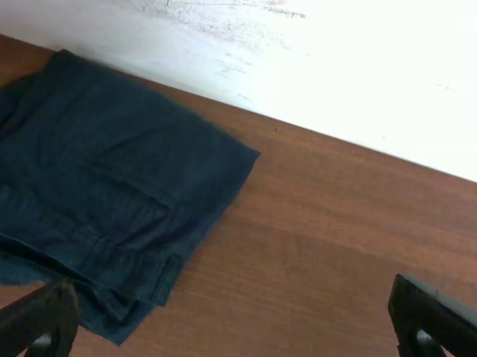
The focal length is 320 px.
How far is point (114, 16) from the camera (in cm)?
34.7
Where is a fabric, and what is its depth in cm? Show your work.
Pixel: (86, 187)
Edge pixels: (28, 283), (139, 85)
Apparent size = √((139 - 28)² + (283 - 85)²) = 227 px
Actual size ≈ 24.6 cm
Depth = focal length × actual size / apparent size = 320 × 24.6 / 227 = 34.7 cm
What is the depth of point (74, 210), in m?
0.33
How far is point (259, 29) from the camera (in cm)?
31.5
